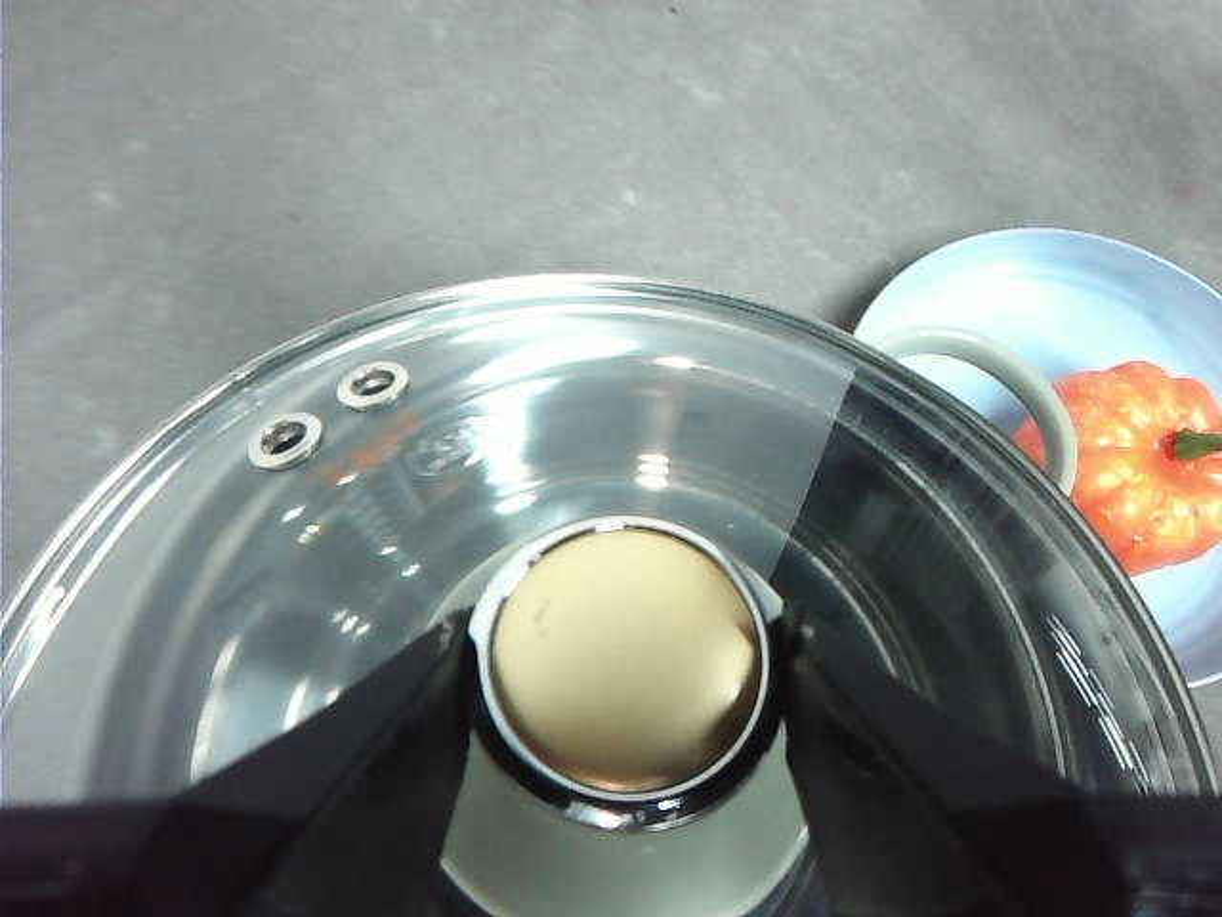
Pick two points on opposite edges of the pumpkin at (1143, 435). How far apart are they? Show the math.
Real size ≈ 7.9 cm
Edge pixels: (1132, 361), (1163, 565)
Size in pixels = √((1163 − 1132)² + (565 − 361)²) = 206 px
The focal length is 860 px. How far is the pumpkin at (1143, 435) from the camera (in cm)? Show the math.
Distance = focal length × real size / size in pixels = 860 × 7.9 / 206 = 33.0 cm
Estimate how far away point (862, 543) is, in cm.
21.7
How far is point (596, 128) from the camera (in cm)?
43.4
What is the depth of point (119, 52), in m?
0.444
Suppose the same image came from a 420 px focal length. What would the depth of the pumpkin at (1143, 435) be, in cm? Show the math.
Distance = focal length × real size / size in pixels = 420 × 7.9 / 206 = 16.1 cm
